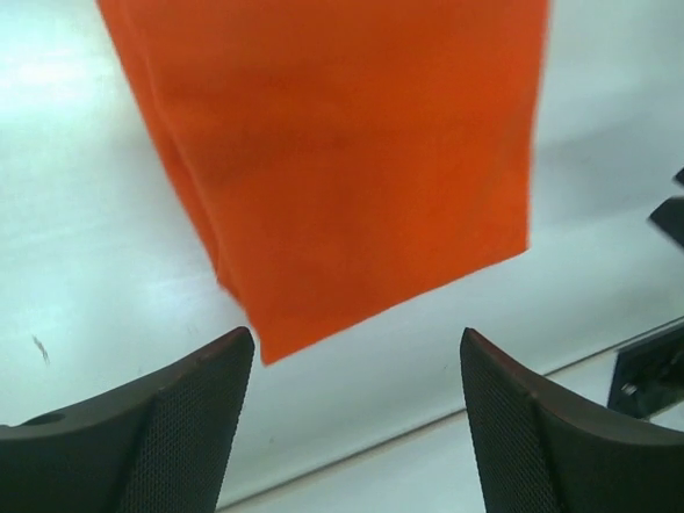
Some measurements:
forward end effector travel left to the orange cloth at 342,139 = 11 cm
